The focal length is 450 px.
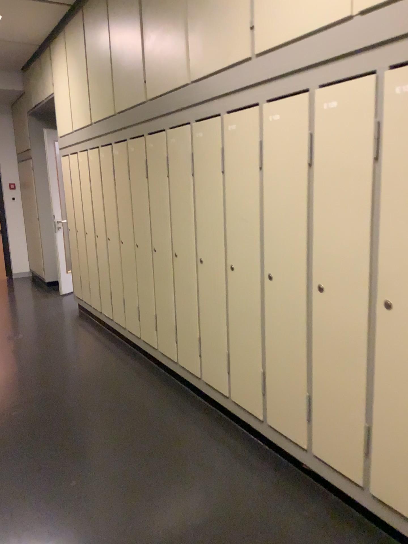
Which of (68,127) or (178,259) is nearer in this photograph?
(178,259)

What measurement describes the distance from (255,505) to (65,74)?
424cm

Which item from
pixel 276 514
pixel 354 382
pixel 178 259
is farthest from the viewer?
pixel 178 259

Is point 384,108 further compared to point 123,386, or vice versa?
point 123,386

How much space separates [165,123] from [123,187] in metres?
0.89

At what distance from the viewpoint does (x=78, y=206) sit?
16.0ft

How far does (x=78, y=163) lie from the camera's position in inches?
184

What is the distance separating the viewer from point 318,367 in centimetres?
195

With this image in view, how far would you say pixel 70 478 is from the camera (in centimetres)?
220

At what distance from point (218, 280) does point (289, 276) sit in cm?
58

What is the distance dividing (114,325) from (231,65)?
2760 mm

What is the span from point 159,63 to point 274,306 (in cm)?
173

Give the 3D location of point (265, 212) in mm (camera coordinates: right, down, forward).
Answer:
(296, -253, 2123)

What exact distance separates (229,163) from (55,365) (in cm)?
230

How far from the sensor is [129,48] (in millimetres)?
3180

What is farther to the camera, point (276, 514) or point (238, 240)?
point (238, 240)

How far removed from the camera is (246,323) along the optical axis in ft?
7.76

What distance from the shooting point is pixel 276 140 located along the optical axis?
6.56ft

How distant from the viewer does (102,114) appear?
12.4 ft

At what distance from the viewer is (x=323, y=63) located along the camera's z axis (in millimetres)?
1725

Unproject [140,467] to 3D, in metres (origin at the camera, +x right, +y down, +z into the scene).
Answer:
(-0.32, 1.02, 2.26)

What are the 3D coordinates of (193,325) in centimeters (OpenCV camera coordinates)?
(-6, 38, 287)

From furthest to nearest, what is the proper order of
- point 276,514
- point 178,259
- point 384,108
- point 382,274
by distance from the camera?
1. point 178,259
2. point 276,514
3. point 382,274
4. point 384,108
